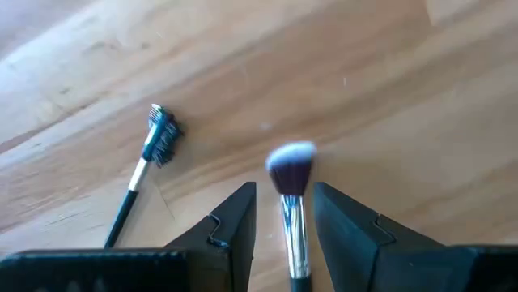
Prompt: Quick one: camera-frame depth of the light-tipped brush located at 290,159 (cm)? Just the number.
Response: 14.3

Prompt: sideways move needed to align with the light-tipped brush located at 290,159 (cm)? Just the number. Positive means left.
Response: -0.4

